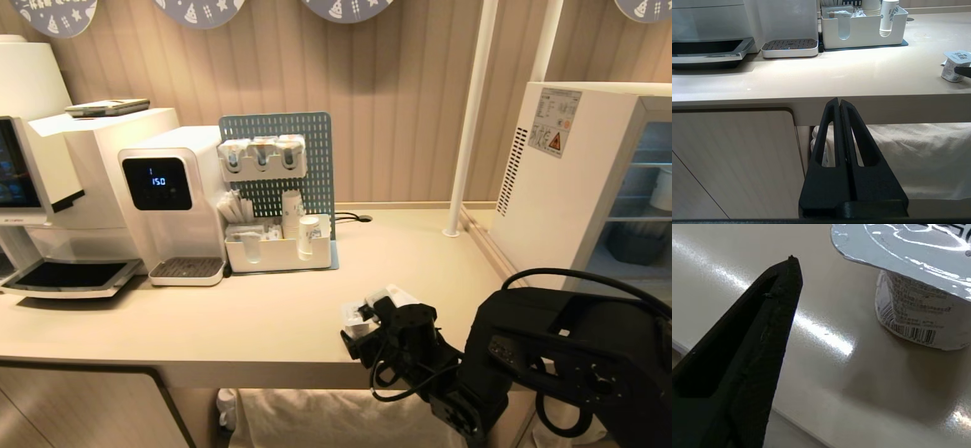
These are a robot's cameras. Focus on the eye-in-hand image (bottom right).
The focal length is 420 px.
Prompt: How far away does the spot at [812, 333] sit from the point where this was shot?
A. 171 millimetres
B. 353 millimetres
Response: A.

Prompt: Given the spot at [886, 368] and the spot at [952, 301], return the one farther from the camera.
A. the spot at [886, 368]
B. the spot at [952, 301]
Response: A.

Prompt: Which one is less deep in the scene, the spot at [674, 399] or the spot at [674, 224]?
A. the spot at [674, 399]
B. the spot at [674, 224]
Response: A.

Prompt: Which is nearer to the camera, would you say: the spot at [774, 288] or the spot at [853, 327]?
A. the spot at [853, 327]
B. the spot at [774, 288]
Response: B.

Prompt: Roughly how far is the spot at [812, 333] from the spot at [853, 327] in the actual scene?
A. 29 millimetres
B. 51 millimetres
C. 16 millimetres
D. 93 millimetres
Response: C.

